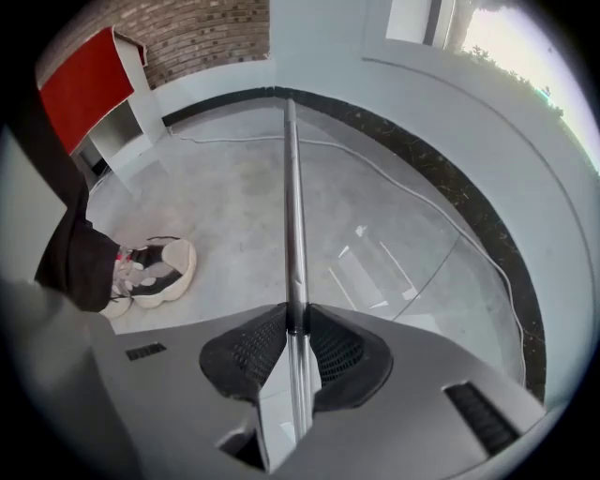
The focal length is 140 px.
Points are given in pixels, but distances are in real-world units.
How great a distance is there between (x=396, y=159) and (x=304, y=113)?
51.5cm

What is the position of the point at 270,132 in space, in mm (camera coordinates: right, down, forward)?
(-106, -375, 433)

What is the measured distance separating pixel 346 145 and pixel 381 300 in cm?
44.6

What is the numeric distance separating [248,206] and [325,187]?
163mm

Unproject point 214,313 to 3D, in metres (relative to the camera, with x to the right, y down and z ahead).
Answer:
(-0.118, 0.105, 0.164)

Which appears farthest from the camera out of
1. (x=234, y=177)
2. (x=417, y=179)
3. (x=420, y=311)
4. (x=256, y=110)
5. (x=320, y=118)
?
(x=256, y=110)

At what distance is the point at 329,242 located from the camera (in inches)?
8.86

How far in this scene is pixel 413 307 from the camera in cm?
17.2

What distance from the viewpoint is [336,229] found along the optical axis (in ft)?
0.780

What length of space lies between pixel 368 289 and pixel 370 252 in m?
0.060

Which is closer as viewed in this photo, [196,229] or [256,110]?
[196,229]

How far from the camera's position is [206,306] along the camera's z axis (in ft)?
0.552

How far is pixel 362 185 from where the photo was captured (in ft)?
0.983

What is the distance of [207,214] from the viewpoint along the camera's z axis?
0.812 feet

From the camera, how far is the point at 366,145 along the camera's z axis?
1.355 feet

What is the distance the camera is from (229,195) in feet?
0.894

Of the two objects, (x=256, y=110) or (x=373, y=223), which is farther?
(x=256, y=110)
